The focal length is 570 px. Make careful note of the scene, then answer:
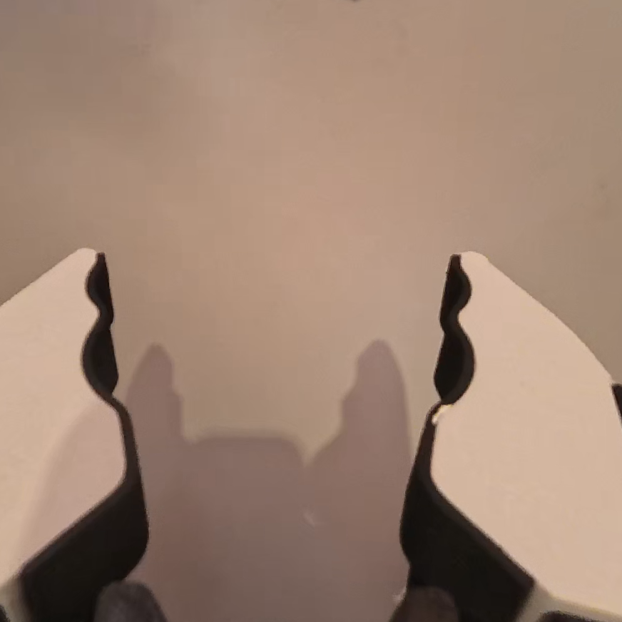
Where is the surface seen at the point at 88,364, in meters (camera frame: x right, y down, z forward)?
(-0.036, 0.009, 0.091)

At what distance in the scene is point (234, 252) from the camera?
25.9 cm

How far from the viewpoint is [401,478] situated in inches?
8.62

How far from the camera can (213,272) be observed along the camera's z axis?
10.11 inches

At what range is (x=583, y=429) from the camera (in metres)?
0.083

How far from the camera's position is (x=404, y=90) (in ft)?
0.922

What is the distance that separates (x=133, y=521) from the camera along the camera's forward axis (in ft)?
0.243

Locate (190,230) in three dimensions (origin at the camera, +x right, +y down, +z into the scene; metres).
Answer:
(-0.058, -0.038, 0.266)

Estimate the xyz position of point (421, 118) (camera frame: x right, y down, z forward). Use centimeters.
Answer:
(5.1, -9.2, 27.4)

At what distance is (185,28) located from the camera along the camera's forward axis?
1.023 feet

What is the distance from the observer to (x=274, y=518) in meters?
0.218

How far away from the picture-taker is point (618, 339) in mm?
229
